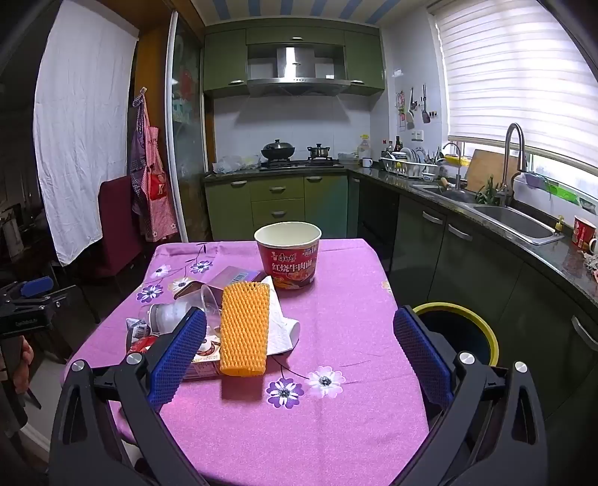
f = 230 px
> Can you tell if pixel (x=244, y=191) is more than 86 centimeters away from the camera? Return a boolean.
True
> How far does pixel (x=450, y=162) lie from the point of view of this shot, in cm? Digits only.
124.7
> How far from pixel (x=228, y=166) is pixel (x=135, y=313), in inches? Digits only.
75.8
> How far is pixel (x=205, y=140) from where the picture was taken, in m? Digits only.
1.888
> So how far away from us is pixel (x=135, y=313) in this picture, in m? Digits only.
0.389
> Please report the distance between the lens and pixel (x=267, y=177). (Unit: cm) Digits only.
189.4
